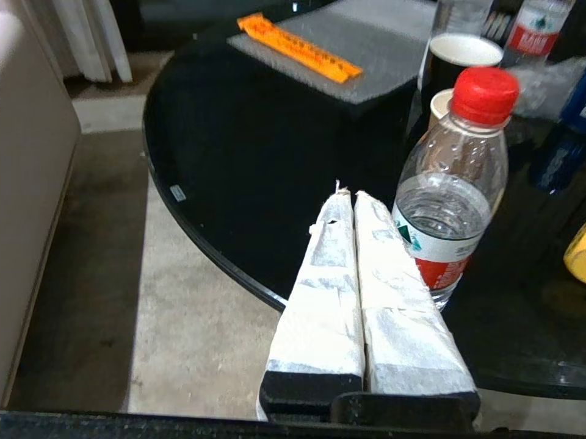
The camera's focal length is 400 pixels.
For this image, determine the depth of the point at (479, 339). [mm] Approx. 329 mm.
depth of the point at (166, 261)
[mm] Approx. 924 mm.
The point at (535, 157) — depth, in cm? Approx. 50.0 cm.
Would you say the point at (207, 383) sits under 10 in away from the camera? No.
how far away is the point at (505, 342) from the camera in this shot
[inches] Approx. 12.9 in.
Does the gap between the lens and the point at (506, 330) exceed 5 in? Yes.
